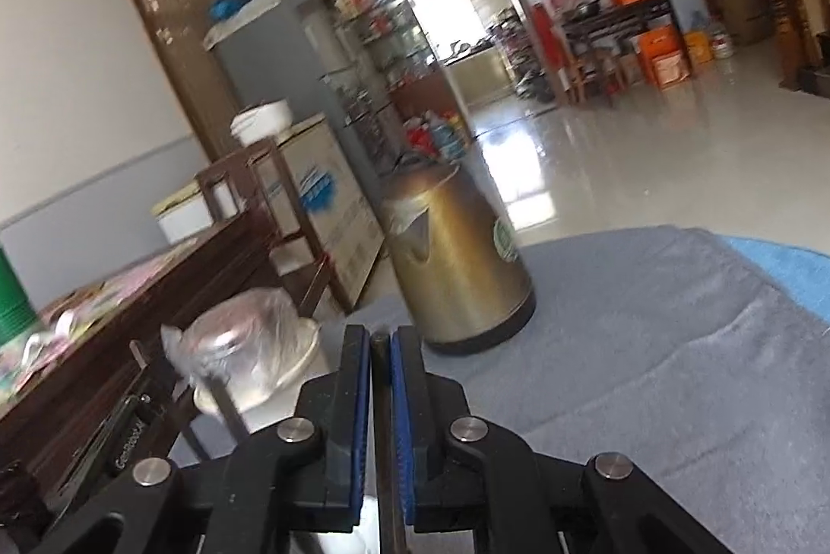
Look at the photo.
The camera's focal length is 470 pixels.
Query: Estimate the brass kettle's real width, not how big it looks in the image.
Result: 136mm
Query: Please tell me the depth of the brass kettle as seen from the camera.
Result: 487mm
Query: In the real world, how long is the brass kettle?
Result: 235mm
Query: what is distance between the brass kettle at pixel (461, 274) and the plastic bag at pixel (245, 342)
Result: 245mm
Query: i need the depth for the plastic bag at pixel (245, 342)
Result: 483mm
